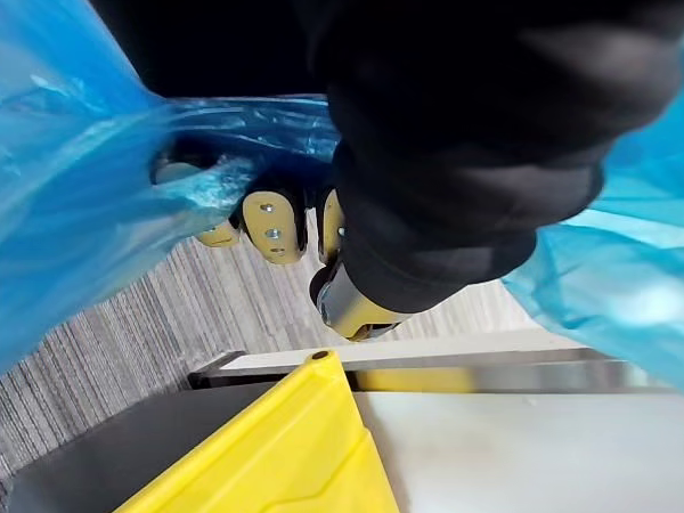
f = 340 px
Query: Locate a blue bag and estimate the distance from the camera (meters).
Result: (x=65, y=190), 0.100 m
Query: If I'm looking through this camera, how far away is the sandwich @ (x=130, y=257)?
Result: No sandwich in view, so I can't say.
